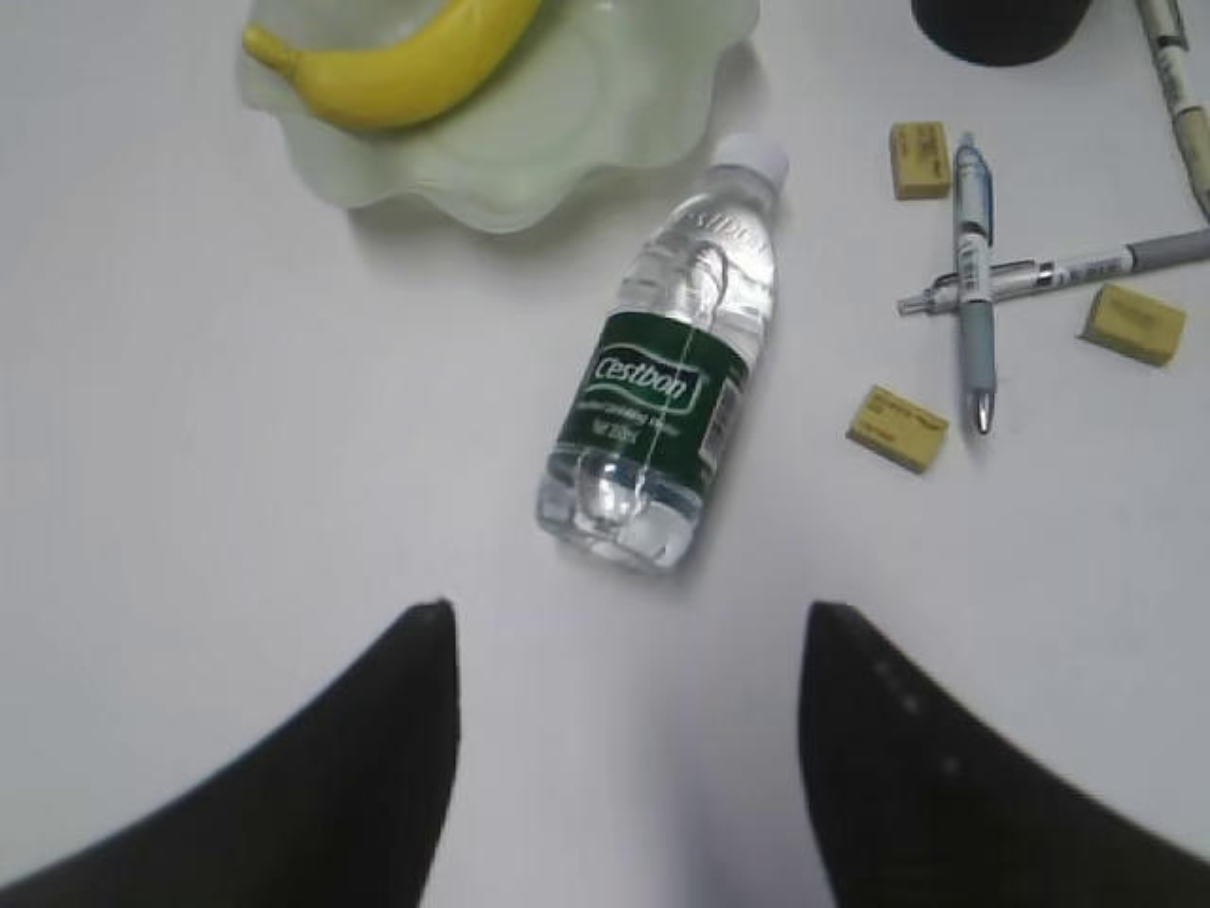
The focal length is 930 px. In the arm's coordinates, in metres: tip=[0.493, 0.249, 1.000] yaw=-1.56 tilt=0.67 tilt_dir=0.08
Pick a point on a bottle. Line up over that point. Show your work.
Bottle: pixel (662, 379)
Going straight down, the gripper lands at: (652, 704)
Error right in the image: about 0.005 m
Error up in the image: about 0.108 m
Image right, in the arm's axes = (cos(yaw), sin(yaw)) = (cos(-1.56), sin(-1.56)) = (0.011, -1.000)
Image up, in the arm's axes = (-sin(yaw), cos(yaw)) = (1.000, 0.011)
Move = error right * image right + error up * image up = 0.005 * (0.011, -1.000) + 0.108 * (1.000, 0.011) = (0.108, -0.004) m
New position = tip + move = (0.493, 0.249) + (0.108, -0.004) = (0.601, 0.245) m
Length of the move = sqrt(0.108^2 + (-0.004)^2) = 0.108 m
Lined up before moving (within 0.02 m)? 0.108 >= 0.02, so no
